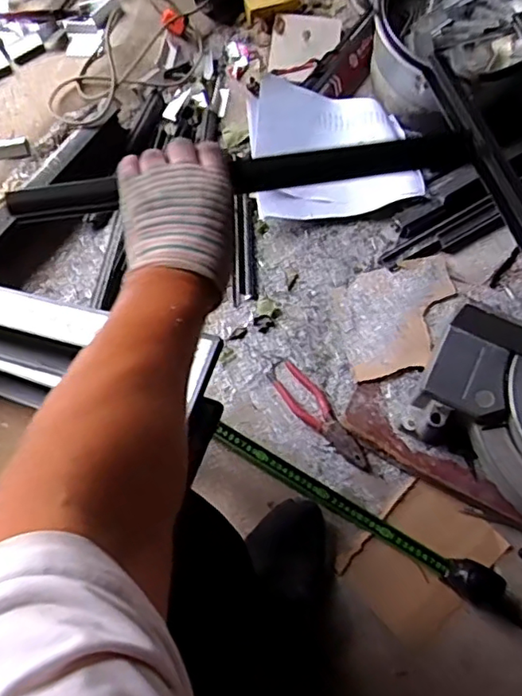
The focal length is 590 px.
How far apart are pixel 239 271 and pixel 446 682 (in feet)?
2.12

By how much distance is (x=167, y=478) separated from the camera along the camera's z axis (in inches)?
12.91

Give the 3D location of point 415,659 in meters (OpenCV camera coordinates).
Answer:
(0.199, 0.401, 0.761)

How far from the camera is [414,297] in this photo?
3.005 ft

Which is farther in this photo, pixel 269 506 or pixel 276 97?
pixel 276 97

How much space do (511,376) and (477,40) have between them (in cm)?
57.1

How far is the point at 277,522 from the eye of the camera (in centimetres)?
73.8

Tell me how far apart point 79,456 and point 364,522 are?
0.61m

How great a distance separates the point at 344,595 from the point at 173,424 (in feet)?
1.76

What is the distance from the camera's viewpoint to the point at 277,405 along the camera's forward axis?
0.88 meters

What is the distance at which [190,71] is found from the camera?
1092 mm

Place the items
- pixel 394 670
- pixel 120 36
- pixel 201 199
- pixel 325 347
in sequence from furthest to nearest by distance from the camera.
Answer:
pixel 120 36 → pixel 325 347 → pixel 394 670 → pixel 201 199

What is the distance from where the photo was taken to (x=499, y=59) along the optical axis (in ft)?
3.21

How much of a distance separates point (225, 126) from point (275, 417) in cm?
54.2

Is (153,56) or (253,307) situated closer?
(253,307)

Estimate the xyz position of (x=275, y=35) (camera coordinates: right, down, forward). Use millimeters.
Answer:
(28, -598, 1138)

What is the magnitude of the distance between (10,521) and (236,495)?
2.018 ft

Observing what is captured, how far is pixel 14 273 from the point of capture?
0.91 metres

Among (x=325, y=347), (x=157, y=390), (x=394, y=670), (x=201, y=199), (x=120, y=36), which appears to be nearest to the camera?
(x=157, y=390)

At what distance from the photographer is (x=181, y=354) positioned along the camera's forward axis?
390mm

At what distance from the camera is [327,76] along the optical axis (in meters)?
1.06

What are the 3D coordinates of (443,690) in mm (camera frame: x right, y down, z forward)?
(232, 435, 749)

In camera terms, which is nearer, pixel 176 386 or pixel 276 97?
pixel 176 386
